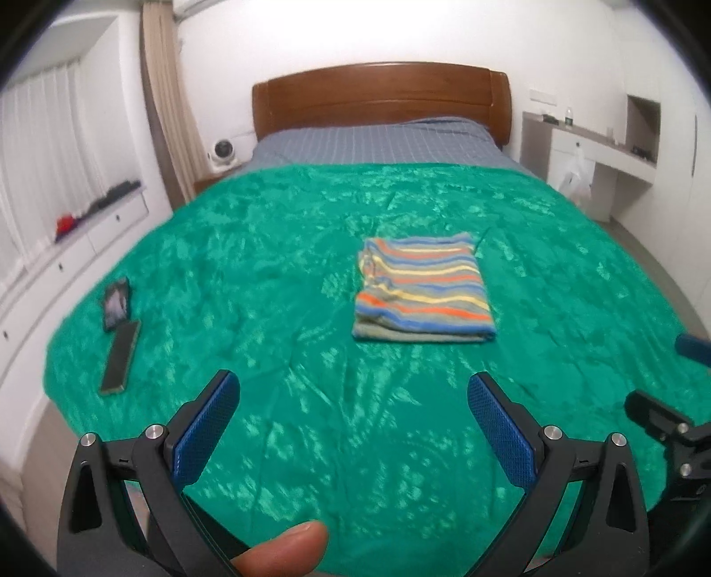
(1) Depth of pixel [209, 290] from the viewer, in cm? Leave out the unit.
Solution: 46.3
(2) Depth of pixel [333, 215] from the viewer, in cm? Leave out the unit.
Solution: 66.4
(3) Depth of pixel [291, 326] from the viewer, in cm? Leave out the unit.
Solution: 37.7
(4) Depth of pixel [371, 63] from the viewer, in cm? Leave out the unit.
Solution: 132.7
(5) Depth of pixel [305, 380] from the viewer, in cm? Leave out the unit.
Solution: 30.6
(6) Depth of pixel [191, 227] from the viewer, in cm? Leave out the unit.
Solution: 71.6
